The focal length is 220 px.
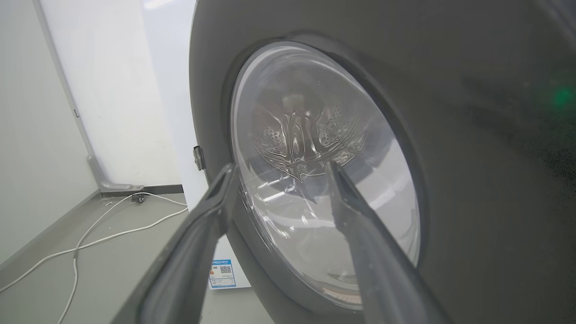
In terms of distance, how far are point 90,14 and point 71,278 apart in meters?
0.979

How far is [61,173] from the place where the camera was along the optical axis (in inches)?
36.06

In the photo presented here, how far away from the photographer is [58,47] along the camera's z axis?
86.6 cm

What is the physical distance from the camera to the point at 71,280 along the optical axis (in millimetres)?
707

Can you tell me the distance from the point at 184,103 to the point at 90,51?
0.843m

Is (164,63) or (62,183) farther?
(62,183)

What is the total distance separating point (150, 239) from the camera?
0.879m

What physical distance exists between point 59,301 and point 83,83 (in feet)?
2.776

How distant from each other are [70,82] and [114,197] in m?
0.591

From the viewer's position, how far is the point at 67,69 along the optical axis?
0.906 meters

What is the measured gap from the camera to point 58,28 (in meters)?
0.832

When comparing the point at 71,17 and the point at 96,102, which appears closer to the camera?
the point at 71,17

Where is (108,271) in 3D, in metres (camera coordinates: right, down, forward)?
(-0.616, 0.396, 0.742)

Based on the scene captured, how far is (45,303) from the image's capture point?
2.058ft

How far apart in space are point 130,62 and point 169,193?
65.2 centimetres

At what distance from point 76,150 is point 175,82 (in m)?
0.972

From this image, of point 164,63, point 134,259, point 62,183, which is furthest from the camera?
point 62,183

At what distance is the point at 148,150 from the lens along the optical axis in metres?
1.074

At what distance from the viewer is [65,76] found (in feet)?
3.011

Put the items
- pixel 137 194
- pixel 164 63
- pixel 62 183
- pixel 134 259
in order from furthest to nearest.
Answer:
1. pixel 137 194
2. pixel 62 183
3. pixel 134 259
4. pixel 164 63

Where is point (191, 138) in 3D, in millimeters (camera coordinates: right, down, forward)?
(-188, -36, 439)

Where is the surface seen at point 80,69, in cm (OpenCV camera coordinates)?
(-87.9, -37.7, 90.7)
